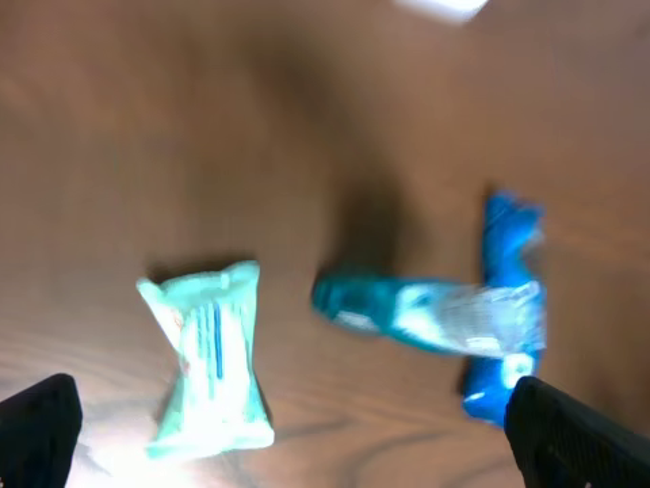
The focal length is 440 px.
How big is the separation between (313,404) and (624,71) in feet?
1.558

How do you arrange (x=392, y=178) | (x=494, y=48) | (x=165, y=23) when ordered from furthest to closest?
(x=494, y=48), (x=392, y=178), (x=165, y=23)

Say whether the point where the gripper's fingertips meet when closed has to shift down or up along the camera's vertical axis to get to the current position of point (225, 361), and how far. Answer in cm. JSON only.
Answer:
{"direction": "down", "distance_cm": 4.4}

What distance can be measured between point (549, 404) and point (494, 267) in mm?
311

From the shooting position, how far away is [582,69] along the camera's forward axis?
0.471m

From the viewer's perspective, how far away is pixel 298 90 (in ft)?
1.178

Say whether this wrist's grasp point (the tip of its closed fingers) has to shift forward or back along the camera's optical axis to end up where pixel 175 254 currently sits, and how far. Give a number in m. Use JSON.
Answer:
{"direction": "forward", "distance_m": 0.219}

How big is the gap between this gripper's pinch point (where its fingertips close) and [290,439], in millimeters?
264

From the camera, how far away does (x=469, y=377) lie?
0.380 m

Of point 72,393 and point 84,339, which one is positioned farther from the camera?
point 84,339

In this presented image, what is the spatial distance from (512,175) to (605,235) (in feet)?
0.406

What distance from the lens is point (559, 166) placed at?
0.448 metres

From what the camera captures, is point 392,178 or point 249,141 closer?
point 249,141

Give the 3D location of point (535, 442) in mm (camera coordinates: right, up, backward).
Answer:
(41, -38, -88)

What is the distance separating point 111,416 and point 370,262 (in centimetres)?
22.4

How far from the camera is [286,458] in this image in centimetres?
32.9

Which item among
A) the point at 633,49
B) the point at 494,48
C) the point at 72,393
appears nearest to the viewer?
the point at 72,393

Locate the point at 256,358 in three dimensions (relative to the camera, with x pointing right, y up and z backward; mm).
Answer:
(-52, -86, -328)

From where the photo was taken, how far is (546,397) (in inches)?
3.36

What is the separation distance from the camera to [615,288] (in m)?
0.458

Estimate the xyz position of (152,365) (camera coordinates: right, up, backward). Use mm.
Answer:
(-123, -86, -303)

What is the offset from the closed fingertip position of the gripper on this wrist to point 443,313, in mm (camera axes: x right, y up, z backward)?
(67, -1, -130)

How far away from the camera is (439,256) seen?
0.389 meters

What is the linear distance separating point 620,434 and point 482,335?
14.6 cm

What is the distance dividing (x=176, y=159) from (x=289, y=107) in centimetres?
10.0

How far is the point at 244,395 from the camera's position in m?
0.296
